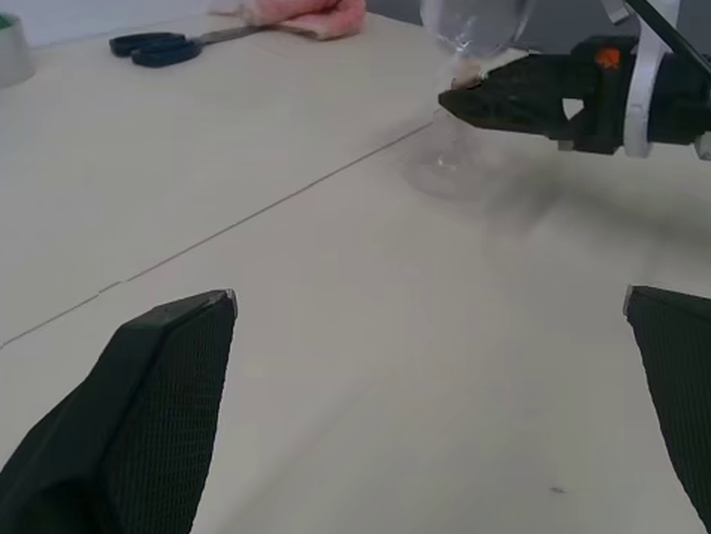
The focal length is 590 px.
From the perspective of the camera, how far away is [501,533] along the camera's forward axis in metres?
0.194

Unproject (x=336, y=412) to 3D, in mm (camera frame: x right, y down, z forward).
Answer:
(-7, 57, 233)

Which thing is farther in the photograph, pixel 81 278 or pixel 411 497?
pixel 81 278

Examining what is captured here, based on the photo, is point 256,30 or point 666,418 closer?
point 666,418

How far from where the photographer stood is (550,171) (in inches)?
16.17

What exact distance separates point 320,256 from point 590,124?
16.4 centimetres

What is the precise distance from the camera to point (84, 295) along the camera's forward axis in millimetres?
286

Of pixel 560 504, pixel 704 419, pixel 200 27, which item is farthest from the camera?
pixel 200 27

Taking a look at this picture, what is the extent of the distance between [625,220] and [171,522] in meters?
0.351

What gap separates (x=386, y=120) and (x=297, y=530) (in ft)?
1.137

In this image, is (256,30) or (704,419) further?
(256,30)

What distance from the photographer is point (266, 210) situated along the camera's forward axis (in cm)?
35.5

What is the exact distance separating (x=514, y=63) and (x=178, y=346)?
31.4cm

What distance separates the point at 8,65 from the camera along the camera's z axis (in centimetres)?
49.3

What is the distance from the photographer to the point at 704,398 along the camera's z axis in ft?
0.255

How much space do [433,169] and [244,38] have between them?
0.350 metres

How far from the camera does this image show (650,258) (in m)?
0.328

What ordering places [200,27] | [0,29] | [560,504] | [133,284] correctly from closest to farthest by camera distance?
1. [560,504]
2. [133,284]
3. [0,29]
4. [200,27]

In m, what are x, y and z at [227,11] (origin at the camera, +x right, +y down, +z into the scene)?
(-0.154, -0.309, 0.708)

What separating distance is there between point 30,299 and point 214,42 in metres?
0.425

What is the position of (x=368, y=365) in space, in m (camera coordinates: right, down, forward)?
(0.006, 0.043, 0.255)

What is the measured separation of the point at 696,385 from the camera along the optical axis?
80 millimetres

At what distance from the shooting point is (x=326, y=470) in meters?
0.212
